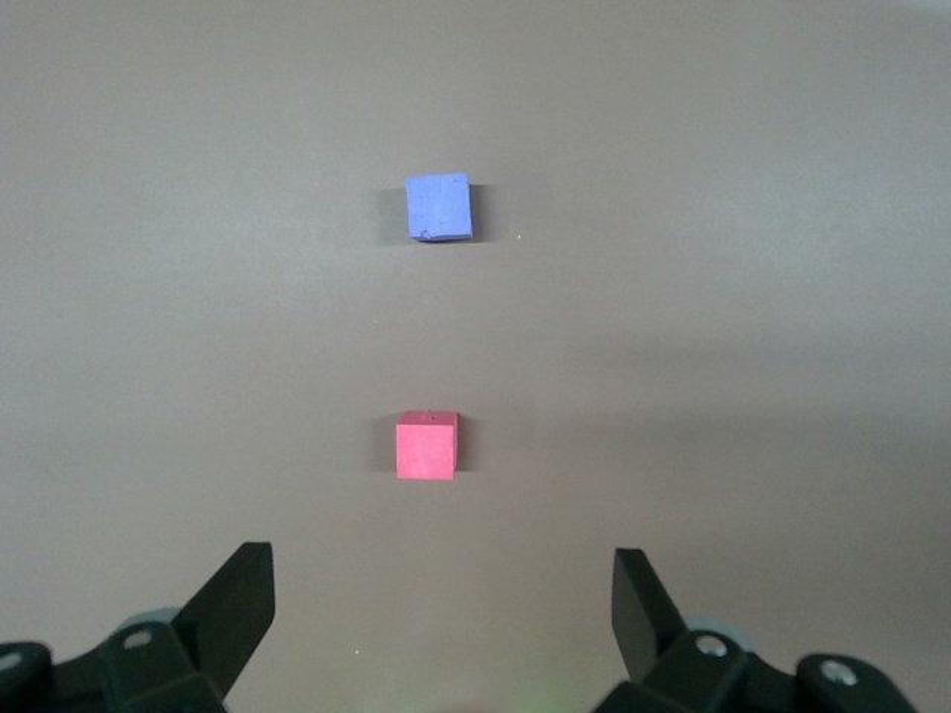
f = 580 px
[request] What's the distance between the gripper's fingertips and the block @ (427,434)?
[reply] roughly 0.438 metres
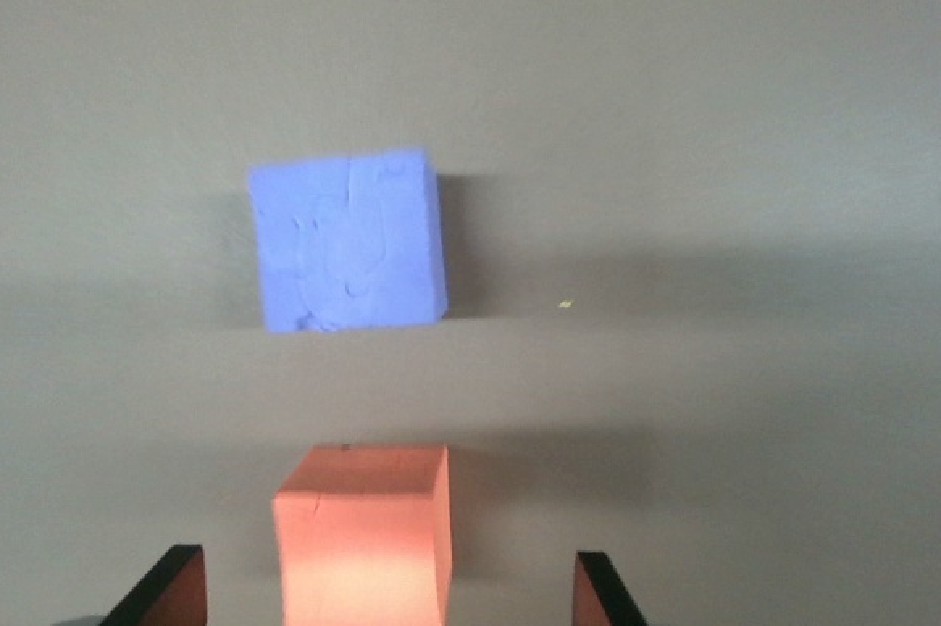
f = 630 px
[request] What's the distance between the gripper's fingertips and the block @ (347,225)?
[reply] roughly 0.119 metres
